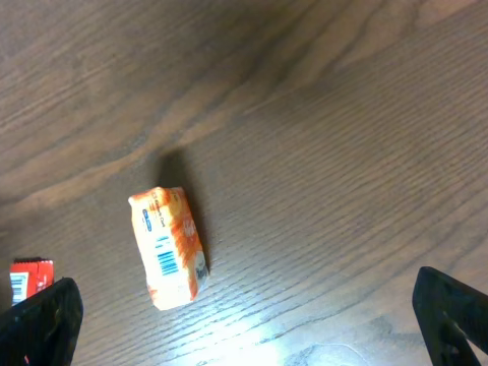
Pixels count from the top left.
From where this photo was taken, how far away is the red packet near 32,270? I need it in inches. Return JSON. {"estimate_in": 10.5}
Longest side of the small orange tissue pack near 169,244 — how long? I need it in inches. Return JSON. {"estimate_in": 3.0}
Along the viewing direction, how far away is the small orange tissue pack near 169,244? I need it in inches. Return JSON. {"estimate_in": 8.1}
